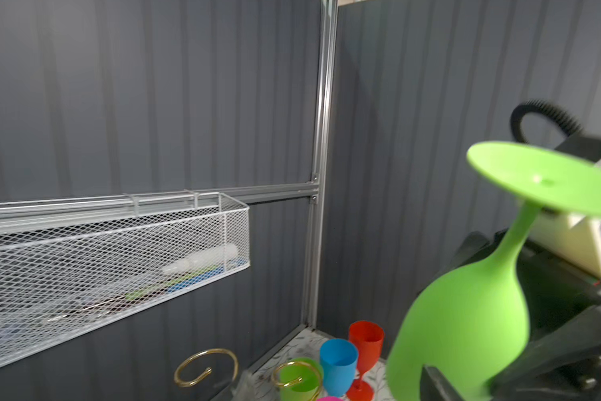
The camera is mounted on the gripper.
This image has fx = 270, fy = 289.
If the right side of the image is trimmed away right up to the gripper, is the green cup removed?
no
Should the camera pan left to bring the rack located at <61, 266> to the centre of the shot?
yes
